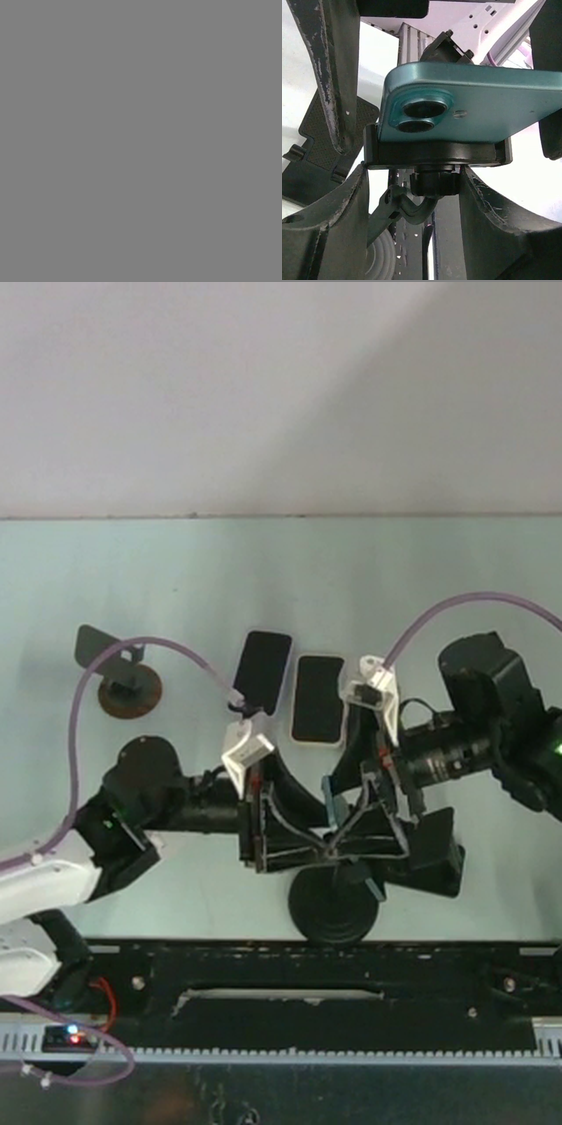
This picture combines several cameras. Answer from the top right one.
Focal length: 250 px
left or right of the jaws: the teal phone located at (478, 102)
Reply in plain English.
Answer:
Horizontally, the teal phone located at (478, 102) is offset from the gripper to the right.
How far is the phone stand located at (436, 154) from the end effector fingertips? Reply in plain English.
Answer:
The separation between the fingertips and the phone stand located at (436, 154) measures 1.3 inches.
